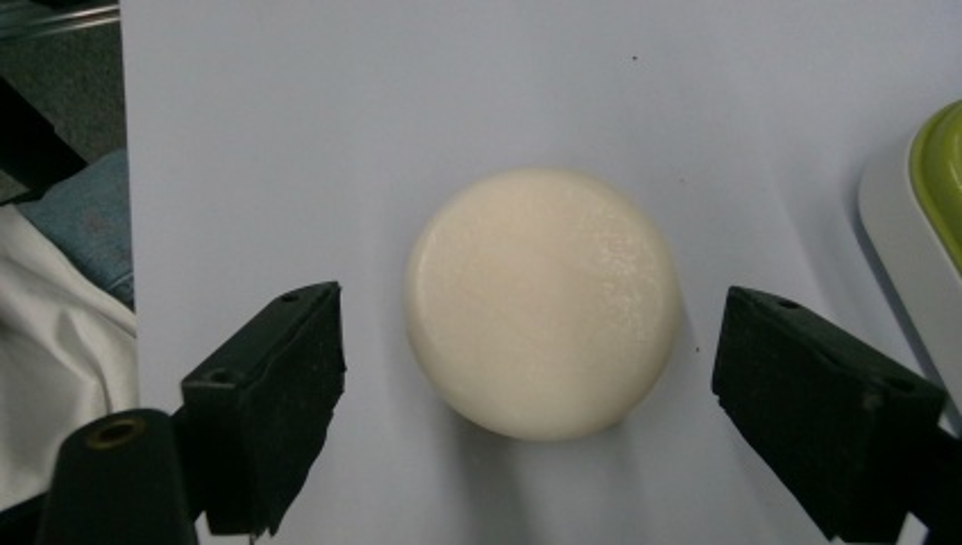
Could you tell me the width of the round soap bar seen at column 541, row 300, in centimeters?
6.2 centimeters.

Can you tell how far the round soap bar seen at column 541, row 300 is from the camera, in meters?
0.109 meters.

